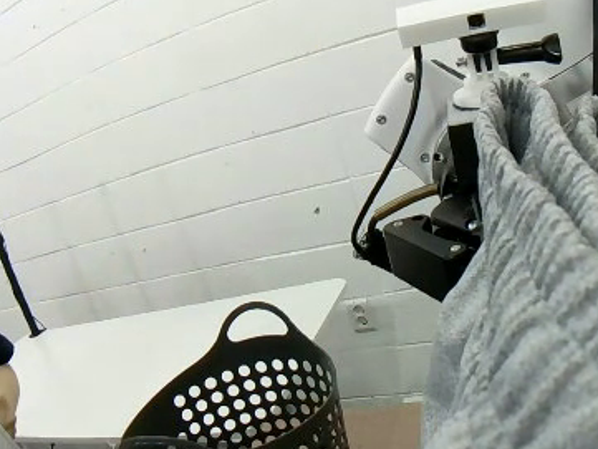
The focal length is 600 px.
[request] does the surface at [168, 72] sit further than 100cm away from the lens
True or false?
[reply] true
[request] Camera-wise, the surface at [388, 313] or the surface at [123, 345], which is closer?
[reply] surface at [123, 345]
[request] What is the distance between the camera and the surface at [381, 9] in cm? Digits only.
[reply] 162
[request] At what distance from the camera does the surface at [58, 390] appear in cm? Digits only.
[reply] 129
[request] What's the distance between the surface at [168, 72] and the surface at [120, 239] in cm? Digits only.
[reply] 63
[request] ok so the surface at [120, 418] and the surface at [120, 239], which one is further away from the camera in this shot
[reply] surface at [120, 239]
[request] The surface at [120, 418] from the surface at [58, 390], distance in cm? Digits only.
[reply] 32
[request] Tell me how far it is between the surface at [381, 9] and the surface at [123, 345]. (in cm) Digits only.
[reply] 114
